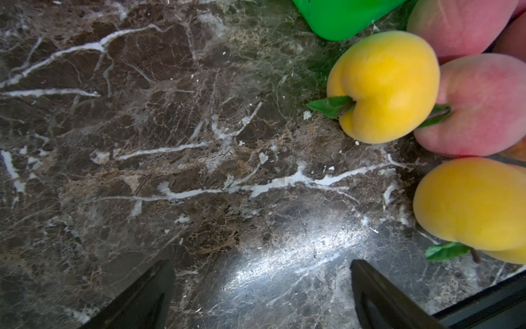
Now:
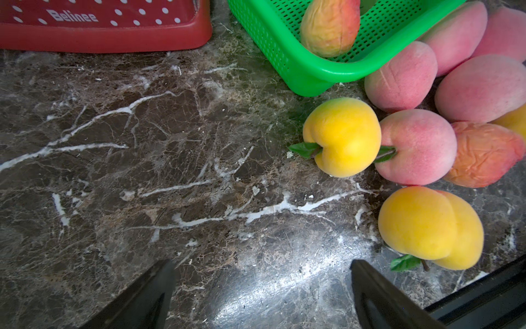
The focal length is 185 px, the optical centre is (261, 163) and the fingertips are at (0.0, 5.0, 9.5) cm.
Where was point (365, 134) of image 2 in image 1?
[422, 79]
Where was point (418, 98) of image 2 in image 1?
[485, 42]
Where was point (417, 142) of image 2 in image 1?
[489, 96]
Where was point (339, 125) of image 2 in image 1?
[387, 65]
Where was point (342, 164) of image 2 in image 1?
[385, 123]
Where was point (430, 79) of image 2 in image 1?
[508, 12]
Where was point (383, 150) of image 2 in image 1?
[432, 110]
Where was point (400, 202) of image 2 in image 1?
[452, 176]
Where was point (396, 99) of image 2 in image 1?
[455, 43]
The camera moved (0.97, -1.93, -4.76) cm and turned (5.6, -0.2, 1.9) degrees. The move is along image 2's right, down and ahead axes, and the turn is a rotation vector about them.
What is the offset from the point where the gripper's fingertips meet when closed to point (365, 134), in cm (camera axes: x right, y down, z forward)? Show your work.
Same point in image 1: (422, 79)
Lens distortion: small
Without the rotation = (422, 79) rotated by (-5.6, 0.2, -1.9) degrees = (414, 95)
Parallax in x = 414 - 365 = 49 px
Pixels from centre = 414 - 261 = 153 px
Depth = (focal length · move right - pixels from centre · move ahead) / parallax = (185 · 0.97 - 153 · (-4.76)) / 49 = (179.45 - (-728.28)) / 49 = 907.73 / 49 = 18.5 cm
Right of the camera ≈ 10.4 cm
Down from the camera ≈ -2.7 cm
From the fingertips = (right, down, depth) - fingertips = (10.4, -2.7, 18.5) - (0.0, 5.0, 9.5) = (10.4, -7.7, 9.0) cm
Would the fingertips close on that exact spot? no
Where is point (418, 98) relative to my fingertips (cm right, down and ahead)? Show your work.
Same point in image 1: (485, 42)
Lens distortion: small
Without the rotation = (485, 42) rotated by (-5.6, 0.2, -1.9) degrees = (470, 59)
Parallax in x = 470 - 418 = 52 px
Pixels from centre = 470 - 261 = 209 px
Depth = (focal length · move right - pixels from centre · move ahead) / parallax = (185 · 0.97 - 209 · (-4.76)) / 52 = (179.45 - (-994.84)) / 52 = 1174.29 / 52 = 22.6 cm
Right of the camera ≈ 19.3 cm
Down from the camera ≈ -7.3 cm
From the fingertips = (right, down, depth) - fingertips = (19.3, -7.3, 22.6) - (0.0, 5.0, 9.5) = (19.3, -12.3, 13.1) cm
Would the fingertips close on that exact spot? no
